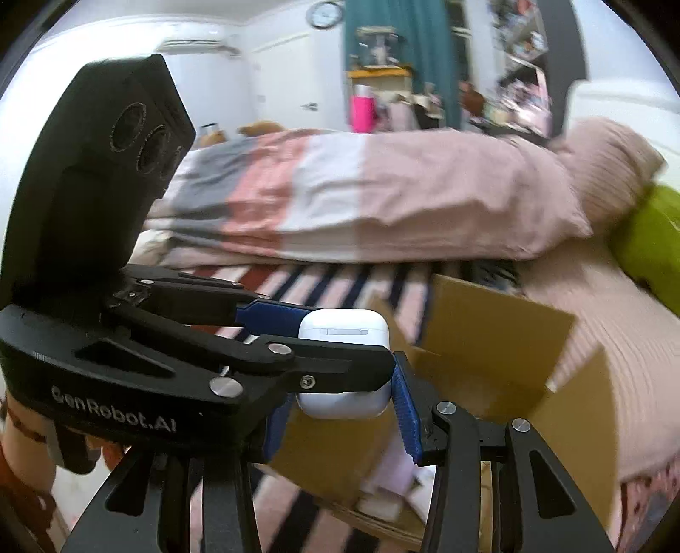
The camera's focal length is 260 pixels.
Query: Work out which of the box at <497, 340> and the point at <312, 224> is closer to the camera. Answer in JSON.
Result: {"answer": "box at <497, 340>"}
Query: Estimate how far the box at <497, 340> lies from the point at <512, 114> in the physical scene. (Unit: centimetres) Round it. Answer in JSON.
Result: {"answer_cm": 154}
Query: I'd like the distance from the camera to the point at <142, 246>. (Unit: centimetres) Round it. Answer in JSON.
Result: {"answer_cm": 55}
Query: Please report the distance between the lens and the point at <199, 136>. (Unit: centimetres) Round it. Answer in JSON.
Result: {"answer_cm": 210}
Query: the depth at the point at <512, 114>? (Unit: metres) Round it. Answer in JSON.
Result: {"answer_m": 0.97}
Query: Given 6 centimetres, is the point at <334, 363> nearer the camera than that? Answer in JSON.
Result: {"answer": false}
